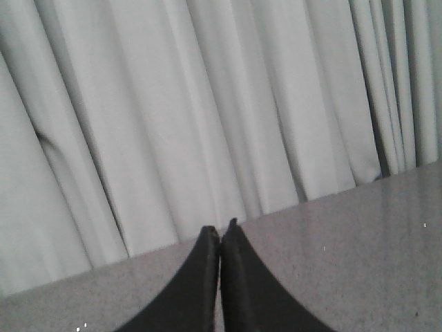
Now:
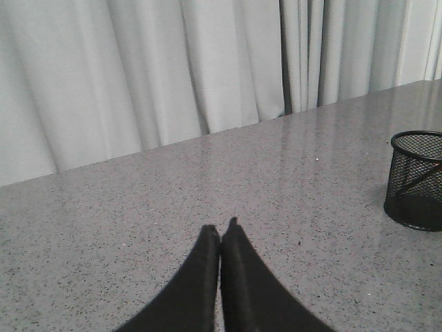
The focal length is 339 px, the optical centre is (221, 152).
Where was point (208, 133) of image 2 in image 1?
[306, 200]
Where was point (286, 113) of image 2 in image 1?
[383, 176]
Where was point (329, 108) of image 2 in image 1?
[430, 168]
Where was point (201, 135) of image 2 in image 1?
[299, 202]
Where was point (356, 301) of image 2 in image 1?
out of view
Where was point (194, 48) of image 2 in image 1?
[288, 126]
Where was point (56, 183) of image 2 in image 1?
[181, 252]
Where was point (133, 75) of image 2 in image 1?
[238, 154]
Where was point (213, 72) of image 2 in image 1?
[307, 144]
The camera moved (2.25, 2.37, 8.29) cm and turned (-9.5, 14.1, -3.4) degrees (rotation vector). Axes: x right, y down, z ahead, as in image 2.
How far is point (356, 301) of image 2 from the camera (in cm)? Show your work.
In image 1: out of view, so can't triangulate
Depth by eye ≈ 32.4 cm
